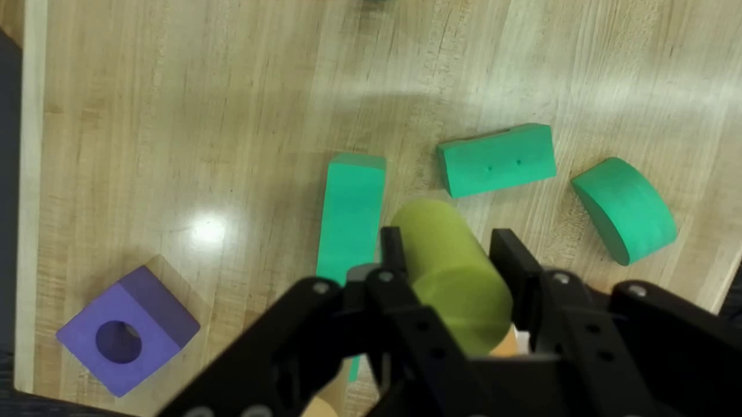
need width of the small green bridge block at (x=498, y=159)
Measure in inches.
about 1.5 in
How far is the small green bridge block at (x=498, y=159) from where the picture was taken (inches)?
about 11.8 in
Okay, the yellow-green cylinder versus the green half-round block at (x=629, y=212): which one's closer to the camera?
the yellow-green cylinder
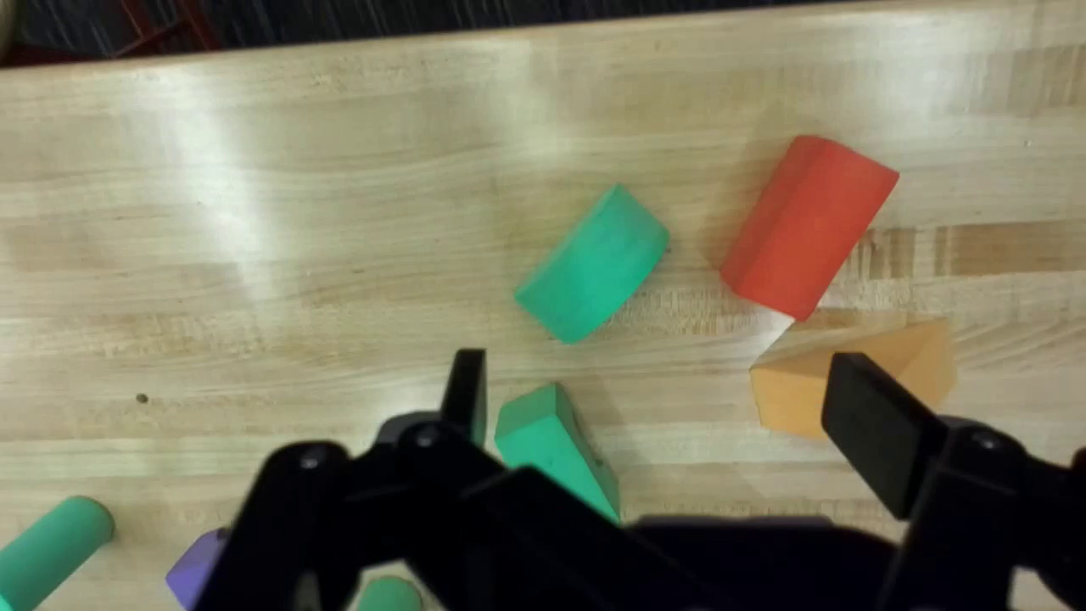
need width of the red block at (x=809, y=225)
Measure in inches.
about 1.9 in
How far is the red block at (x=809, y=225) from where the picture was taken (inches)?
about 10.7 in
